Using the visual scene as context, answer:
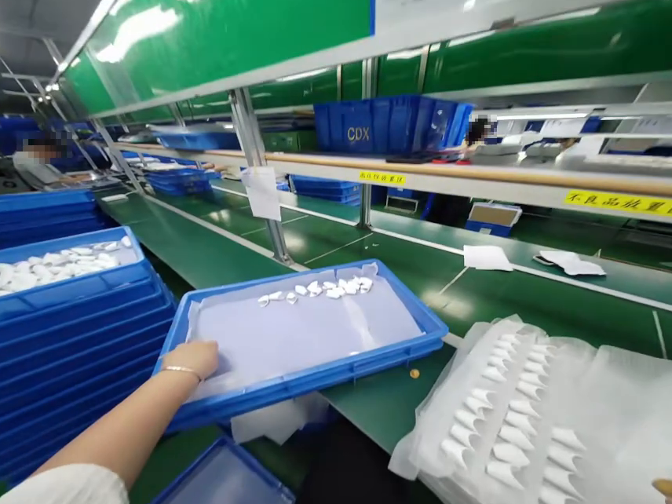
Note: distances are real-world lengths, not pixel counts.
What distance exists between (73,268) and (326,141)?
0.889 metres

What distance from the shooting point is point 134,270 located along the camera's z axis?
2.159ft

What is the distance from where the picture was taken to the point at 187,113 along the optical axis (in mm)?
2054

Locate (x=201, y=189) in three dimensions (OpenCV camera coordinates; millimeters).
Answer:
(-1194, -750, 2278)

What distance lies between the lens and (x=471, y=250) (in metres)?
1.048

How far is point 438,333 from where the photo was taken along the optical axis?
0.488 m

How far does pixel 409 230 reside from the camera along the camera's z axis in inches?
112.87

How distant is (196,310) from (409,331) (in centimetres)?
55.0

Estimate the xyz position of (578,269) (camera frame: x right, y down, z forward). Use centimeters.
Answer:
(92.7, 8.5, 87.7)

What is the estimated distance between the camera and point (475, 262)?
965 mm

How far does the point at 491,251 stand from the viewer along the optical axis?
1.036 metres

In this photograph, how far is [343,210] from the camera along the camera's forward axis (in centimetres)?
190.5

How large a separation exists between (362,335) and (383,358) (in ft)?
0.291

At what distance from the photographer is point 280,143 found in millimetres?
913

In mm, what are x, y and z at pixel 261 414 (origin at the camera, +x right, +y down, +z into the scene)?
(-235, 690, 805)
